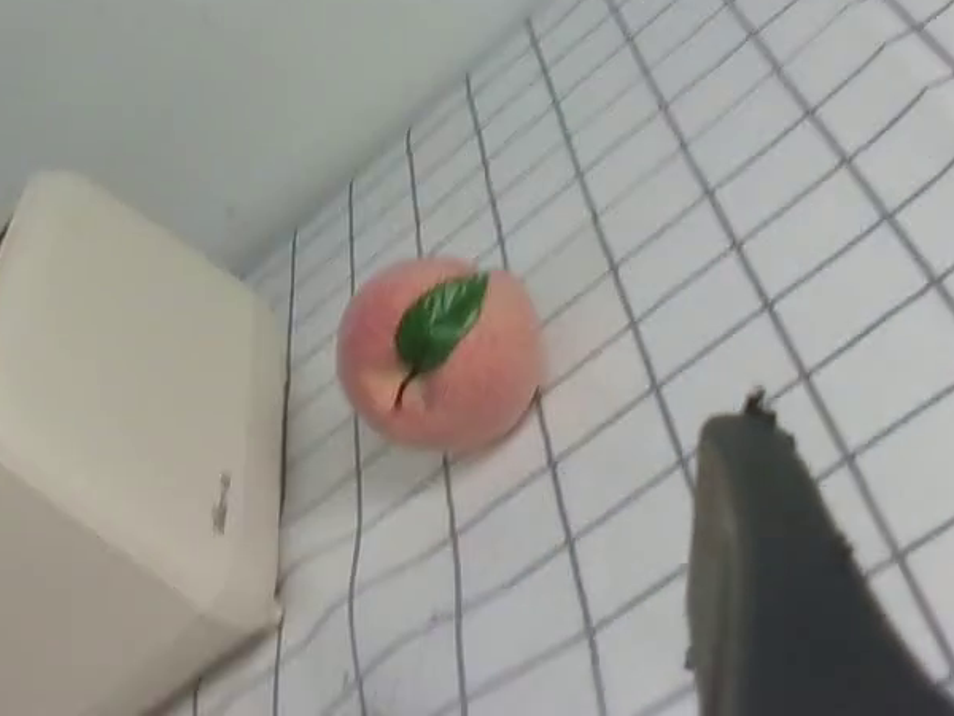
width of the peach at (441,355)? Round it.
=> 7 cm.
